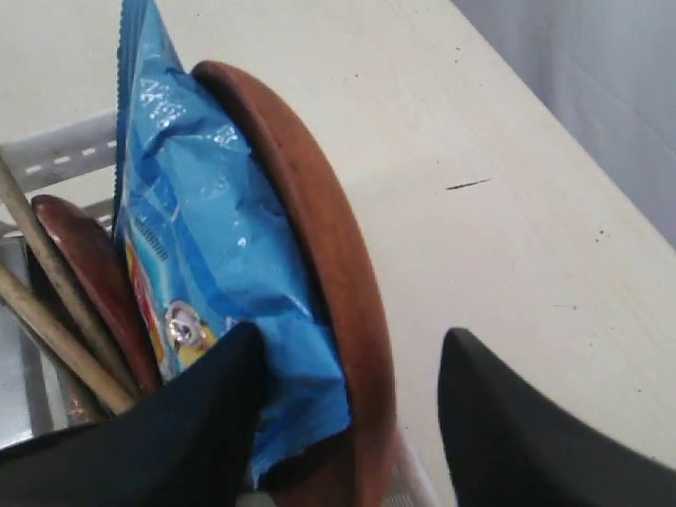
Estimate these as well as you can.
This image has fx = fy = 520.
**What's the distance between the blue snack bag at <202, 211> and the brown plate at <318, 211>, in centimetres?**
around 4.0 centimetres

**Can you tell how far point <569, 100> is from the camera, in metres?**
around 0.704 metres

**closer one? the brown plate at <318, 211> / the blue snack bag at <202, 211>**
the brown plate

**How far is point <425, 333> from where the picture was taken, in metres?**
around 0.238 metres

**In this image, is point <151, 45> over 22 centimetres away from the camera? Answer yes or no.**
no

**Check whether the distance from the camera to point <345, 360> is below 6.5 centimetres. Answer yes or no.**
no

